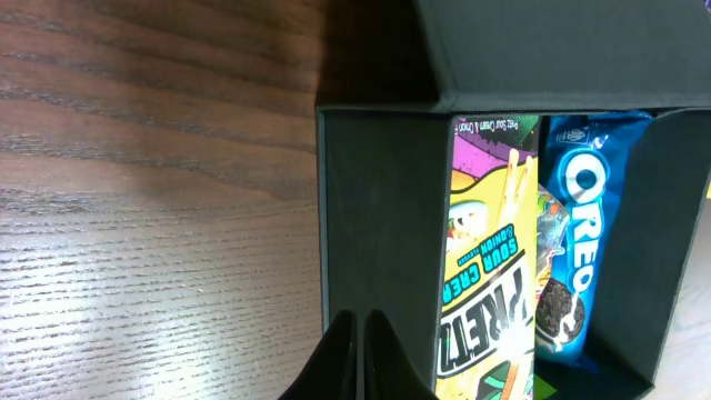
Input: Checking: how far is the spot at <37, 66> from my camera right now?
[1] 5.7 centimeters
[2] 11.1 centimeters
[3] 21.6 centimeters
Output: [2] 11.1 centimeters
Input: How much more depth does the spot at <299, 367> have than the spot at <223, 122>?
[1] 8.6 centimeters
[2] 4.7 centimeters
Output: [2] 4.7 centimeters
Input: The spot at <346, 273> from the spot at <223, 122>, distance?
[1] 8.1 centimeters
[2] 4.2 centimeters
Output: [1] 8.1 centimeters
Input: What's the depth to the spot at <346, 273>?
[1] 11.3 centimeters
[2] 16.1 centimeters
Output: [2] 16.1 centimeters
